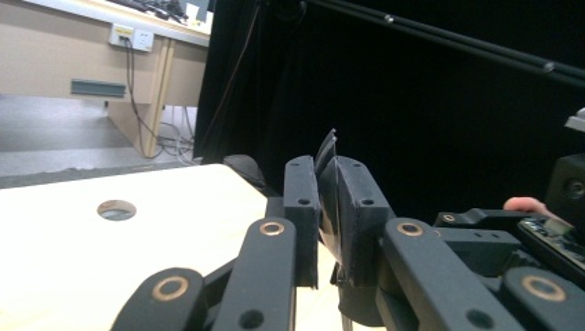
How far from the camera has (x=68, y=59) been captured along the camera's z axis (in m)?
1.196

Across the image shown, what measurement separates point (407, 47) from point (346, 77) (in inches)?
10.44

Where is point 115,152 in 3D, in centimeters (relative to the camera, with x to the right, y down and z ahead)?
(-95.3, -7.2, 159.8)

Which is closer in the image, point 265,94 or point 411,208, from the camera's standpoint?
point 411,208

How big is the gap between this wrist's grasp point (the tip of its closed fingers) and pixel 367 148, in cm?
114.7

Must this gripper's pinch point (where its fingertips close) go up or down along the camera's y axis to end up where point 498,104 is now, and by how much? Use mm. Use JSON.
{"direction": "up", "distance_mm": 197}

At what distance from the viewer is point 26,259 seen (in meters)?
0.312

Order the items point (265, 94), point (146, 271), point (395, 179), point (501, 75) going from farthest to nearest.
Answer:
point (265, 94) > point (395, 179) > point (501, 75) > point (146, 271)

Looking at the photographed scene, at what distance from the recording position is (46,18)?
108.6 centimetres

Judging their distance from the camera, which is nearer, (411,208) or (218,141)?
(411,208)

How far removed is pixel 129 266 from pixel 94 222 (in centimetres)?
9.0

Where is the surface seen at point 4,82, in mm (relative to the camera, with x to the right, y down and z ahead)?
(-1068, -311, 1105)

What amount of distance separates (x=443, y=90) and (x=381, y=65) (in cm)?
25.2

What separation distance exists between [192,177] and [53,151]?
1.301 metres

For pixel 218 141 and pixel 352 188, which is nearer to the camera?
pixel 352 188

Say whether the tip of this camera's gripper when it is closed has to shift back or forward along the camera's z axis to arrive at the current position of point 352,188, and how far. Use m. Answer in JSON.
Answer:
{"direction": "back", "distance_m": 0.025}

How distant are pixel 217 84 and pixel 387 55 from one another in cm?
78.4

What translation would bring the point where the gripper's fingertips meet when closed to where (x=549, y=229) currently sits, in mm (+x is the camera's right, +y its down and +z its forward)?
(114, 23, 30)

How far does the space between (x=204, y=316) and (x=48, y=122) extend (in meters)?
2.083

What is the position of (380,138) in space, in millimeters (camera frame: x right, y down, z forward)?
(344, -107, 1179)

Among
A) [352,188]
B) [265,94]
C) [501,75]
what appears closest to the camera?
[352,188]

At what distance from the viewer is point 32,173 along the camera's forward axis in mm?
1250

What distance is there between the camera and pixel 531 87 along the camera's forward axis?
85.4 centimetres

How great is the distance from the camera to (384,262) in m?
0.077

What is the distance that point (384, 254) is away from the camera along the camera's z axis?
7.6 centimetres

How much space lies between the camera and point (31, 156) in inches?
52.66

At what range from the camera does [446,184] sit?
3.419 feet
